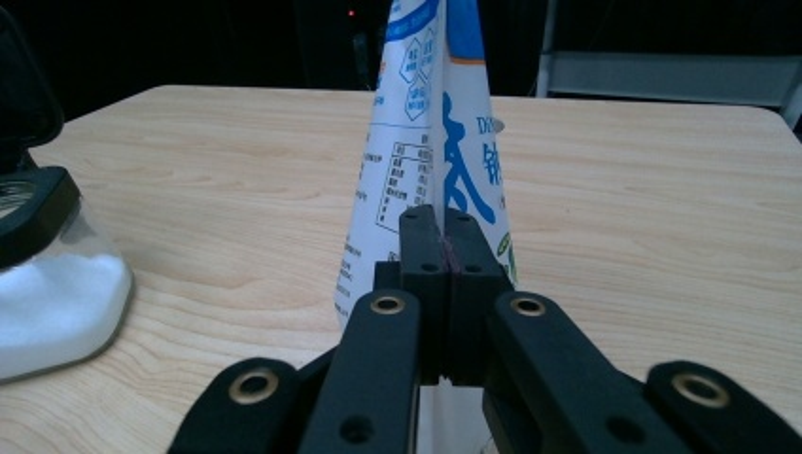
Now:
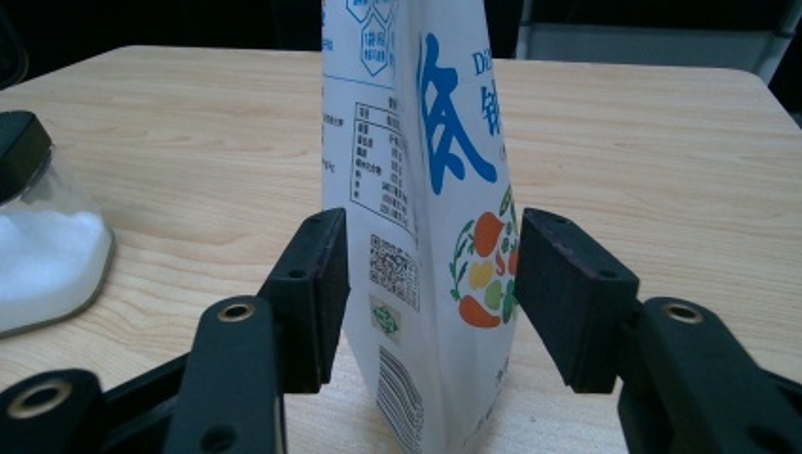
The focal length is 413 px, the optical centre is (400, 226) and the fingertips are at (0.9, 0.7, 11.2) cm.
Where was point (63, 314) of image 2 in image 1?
[83, 356]
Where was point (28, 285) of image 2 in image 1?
[52, 329]
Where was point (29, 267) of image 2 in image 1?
[54, 312]
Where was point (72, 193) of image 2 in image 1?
[97, 238]
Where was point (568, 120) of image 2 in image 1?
[579, 161]
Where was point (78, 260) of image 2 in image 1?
[99, 303]
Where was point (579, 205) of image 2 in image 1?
[585, 253]
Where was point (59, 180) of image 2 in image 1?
[86, 226]
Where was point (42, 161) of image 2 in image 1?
[70, 213]
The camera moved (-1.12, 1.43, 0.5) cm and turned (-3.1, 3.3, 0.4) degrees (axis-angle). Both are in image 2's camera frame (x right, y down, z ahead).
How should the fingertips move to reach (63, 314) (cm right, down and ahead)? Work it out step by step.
In image 1: (83, 356)
Lens distortion: small
Corrected for the turn = (83, 356) rotated by (3.1, -3.3, -0.4) degrees = (50, 340)
Shift in y = 340 - 314 = 26 px
Pixels from centre = 340 - 226 = 114 px
Depth = (focal length * move down - pixels from centre * move ahead) / shift = (413 * 1.43 - 114 * 0.5) / 26 = (590.59 - 57) / 26 = 533.59 / 26 = 20.5 cm
Right of the camera ~ -16.9 cm
Down from the camera ~ 4.4 cm
Offset = (right, down, depth) - fingertips = (-16.9, 4.4, 20.5) - (0.9, 0.7, 11.2) = (-17.8, 3.7, 9.3) cm
Between the fingers? no
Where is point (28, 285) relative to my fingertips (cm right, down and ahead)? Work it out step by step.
In image 1: (52, 329)
Lens distortion: small
Corrected for the turn = (52, 329) rotated by (3.1, -3.3, -0.4) degrees = (15, 313)
Shift in y = 313 - 285 = 28 px
Pixels from centre = 313 - 226 = 87 px
Depth = (focal length * move down - pixels from centre * move ahead) / shift = (413 * 1.43 - 87 * 0.5) / 28 = (590.59 - 43.5) / 28 = 547.09 / 28 = 19.5 cm
Right of the camera = (x - centre x) * depth / focal length = (28 - 400) * 19.5 / 413 = -17.6 cm
Down from the camera = (y - centre y) * depth / focal length = (285 - 226) * 19.5 / 413 = 2.8 cm
Offset = (right, down, depth) - fingertips = (-17.6, 2.8, 19.5) - (0.9, 0.7, 11.2) = (-18.5, 2.1, 8.3) cm
Between the fingers? no
